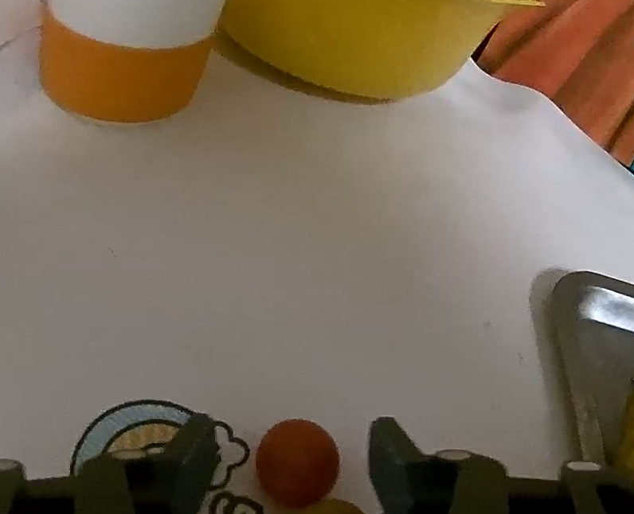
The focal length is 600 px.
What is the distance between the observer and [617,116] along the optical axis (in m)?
0.658

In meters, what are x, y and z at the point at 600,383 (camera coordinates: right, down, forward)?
(0.130, 0.056, 0.244)

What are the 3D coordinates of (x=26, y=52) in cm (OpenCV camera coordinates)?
(-12.8, -9.3, 23.0)

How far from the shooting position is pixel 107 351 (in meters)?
0.172

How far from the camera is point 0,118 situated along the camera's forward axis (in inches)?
8.72

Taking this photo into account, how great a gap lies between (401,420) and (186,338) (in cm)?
7.8

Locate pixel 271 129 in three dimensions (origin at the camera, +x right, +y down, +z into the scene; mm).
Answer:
(-22, -63, 287)

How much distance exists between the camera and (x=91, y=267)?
0.191 m

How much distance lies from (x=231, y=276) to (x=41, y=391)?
0.082 m

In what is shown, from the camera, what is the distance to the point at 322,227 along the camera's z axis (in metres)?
0.250

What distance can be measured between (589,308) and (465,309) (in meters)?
0.076

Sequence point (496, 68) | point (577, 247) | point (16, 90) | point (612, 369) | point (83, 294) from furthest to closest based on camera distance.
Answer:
point (496, 68)
point (577, 247)
point (612, 369)
point (16, 90)
point (83, 294)

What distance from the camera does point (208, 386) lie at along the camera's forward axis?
17.8 centimetres

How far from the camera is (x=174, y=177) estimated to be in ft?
0.779

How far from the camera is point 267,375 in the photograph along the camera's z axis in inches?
7.44

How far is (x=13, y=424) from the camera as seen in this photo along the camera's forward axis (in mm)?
144

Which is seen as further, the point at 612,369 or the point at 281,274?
the point at 612,369

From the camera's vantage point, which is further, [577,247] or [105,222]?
[577,247]

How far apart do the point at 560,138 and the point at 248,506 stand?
37.5 centimetres

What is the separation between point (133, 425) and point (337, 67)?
0.213 m

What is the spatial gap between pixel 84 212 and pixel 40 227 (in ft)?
0.060

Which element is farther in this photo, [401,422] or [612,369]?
[612,369]

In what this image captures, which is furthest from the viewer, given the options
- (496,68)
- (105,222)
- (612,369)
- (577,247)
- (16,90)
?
(496,68)
